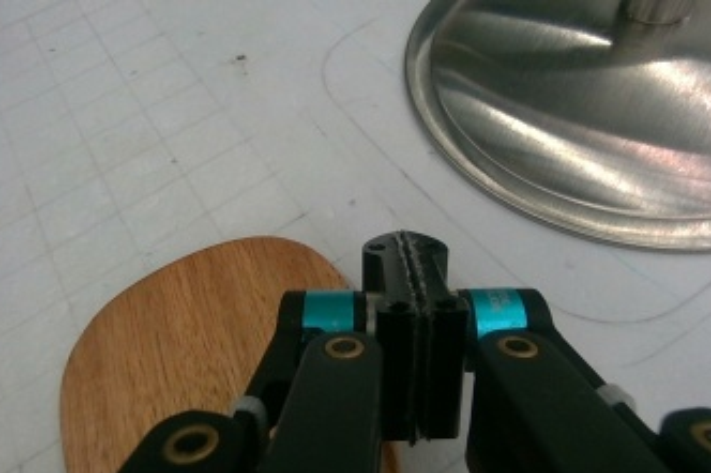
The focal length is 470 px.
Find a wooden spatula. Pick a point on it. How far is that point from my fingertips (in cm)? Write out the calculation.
Where the fingertips would meet: at (389, 283), depth ≈ 11.2 cm
Wooden spatula: at (189, 362), depth ≈ 11.3 cm
Forward = object depth - fingertip depth = 11.3 - 11.2 = 0.1 cm
Right of the fingertips ≈ -4.8 cm
Down from the fingertips ≈ 1.9 cm
Distance = √(forward² + right² + down²) = √(0.1² + (-4.8)² + 1.9²) = 5.2 cm
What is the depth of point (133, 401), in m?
0.11
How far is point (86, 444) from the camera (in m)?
0.11
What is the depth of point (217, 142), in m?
0.16
